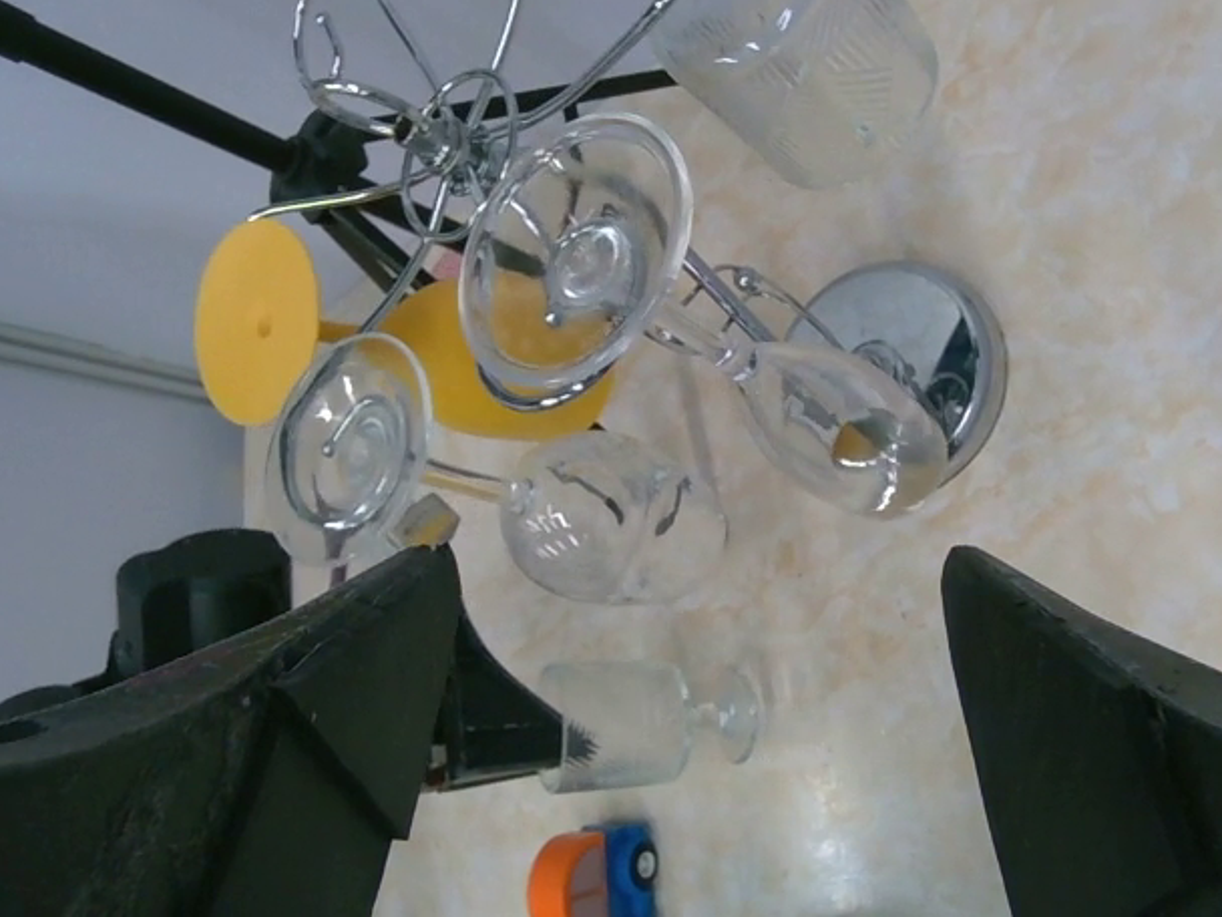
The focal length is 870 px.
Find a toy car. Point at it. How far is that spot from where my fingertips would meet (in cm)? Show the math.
Where the fingertips would meet: at (692, 560), depth ≈ 14.9 cm
Toy car: at (593, 867), depth ≈ 53.6 cm
Forward = object depth - fingertip depth = 53.6 - 14.9 = 38.7 cm
Right of the fingertips ≈ -7.2 cm
Down from the fingertips ≈ 24.4 cm
Distance = sqrt(forward^2 + right^2 + down^2) = sqrt(38.7^2 + (-7.2)^2 + 24.4^2) = 46.3 cm
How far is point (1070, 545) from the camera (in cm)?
45.5
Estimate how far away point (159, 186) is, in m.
0.749
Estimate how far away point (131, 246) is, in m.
0.813
